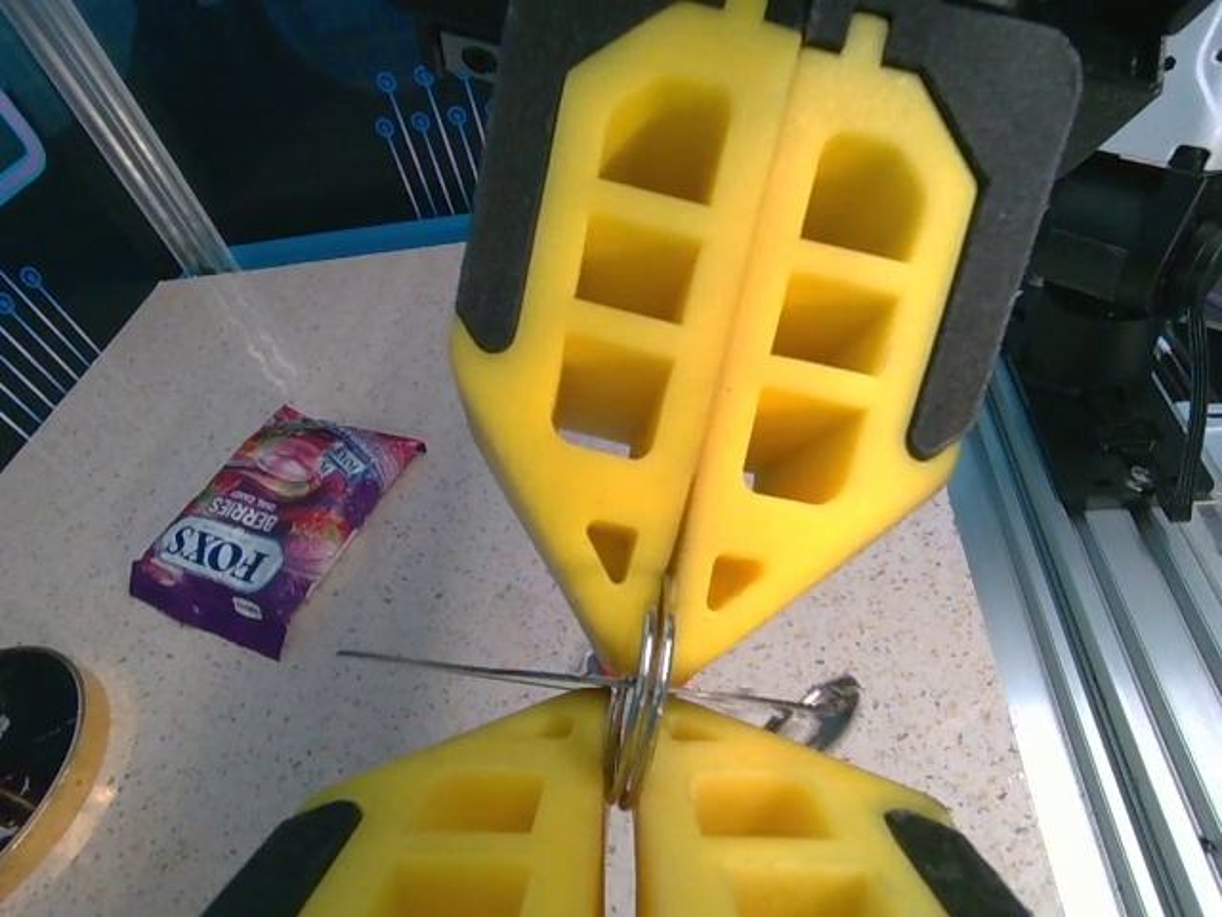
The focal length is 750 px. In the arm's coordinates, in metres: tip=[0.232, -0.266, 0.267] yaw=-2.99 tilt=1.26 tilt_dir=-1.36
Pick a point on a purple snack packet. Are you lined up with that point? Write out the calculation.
Purple snack packet: at (277, 505)
Spot straight below the gripper: (621, 730)
Gap right in the picture ~ -0.262 m
Gap up in the picture ~ 0.261 m
Picture right, in the arm's axes = (cos(yaw), sin(yaw)) = (cos(-2.99), sin(-2.99)) = (-0.989, -0.151)
Picture up, in the arm's axes = (-sin(yaw), cos(yaw)) = (0.151, -0.989)
Move = gap right * picture right + gap up * picture up = -0.262 * (-0.989, -0.151) + 0.261 * (0.151, -0.989) = (0.299, -0.219) m
New position = tip + move = (0.232, -0.266) + (0.299, -0.219) = (0.531, -0.485) m
Length of the move = sqrt(0.299**2 + (-0.219)**2) = 0.371 m
Lined up (within 0.02 m)? 0.371 >= 0.02, so no
